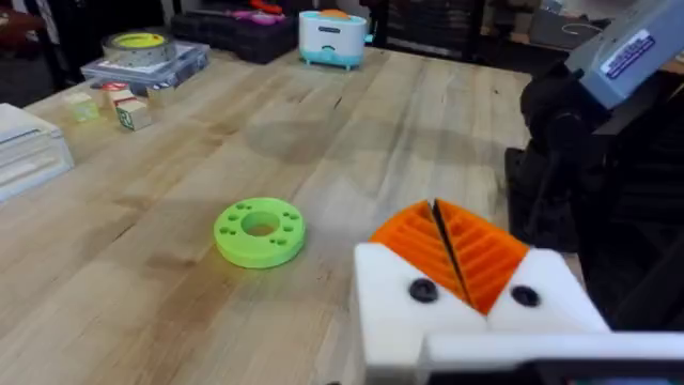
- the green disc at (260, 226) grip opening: 8 centimetres
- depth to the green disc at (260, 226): 40 centimetres
